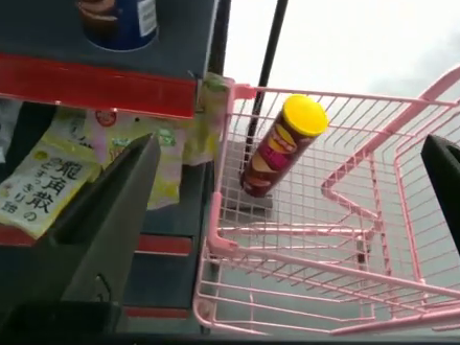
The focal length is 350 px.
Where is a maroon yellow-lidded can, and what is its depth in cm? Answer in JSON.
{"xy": [283, 143], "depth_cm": 50.3}
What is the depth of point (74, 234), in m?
0.081
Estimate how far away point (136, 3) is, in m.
0.279
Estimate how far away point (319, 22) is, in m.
2.085
